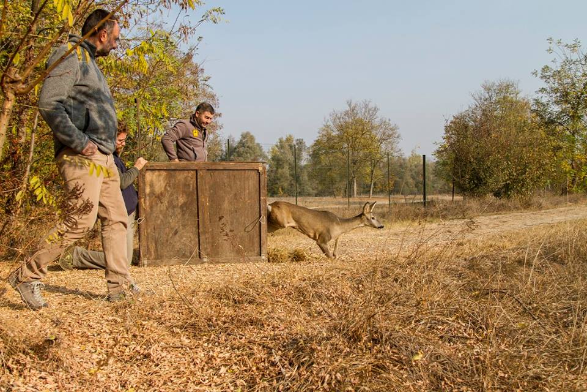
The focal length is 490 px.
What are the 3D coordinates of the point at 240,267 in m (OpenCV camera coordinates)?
(-0.68, 0.92, 6.31)

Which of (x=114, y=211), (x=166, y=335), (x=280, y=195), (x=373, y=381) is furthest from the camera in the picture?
(x=280, y=195)

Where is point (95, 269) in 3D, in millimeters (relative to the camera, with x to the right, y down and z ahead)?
(-2471, 920, 6105)

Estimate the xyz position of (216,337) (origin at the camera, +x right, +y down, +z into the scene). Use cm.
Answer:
(-55, 101, 349)

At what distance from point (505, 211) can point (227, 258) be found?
14323mm

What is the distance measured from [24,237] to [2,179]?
47.3 inches

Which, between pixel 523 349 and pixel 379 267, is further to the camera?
pixel 379 267

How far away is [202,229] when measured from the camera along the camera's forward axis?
6793 mm

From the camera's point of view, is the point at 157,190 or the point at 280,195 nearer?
the point at 157,190

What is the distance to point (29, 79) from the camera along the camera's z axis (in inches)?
217

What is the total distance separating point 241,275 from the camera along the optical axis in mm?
5422

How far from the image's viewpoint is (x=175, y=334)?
11.7ft

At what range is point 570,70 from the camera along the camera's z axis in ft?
52.1

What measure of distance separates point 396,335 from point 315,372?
2.33ft

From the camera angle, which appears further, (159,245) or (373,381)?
(159,245)

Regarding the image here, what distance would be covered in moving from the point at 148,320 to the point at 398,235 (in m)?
7.81

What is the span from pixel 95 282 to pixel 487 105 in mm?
25726

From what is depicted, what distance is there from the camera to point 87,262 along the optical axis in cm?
605

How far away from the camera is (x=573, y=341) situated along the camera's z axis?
11.4 ft

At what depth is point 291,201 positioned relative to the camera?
2209 centimetres

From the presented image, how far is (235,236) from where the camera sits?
22.7 feet

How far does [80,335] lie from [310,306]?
1758 mm

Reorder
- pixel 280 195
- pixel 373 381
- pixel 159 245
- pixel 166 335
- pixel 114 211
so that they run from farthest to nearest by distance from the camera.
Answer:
pixel 280 195 → pixel 159 245 → pixel 114 211 → pixel 166 335 → pixel 373 381
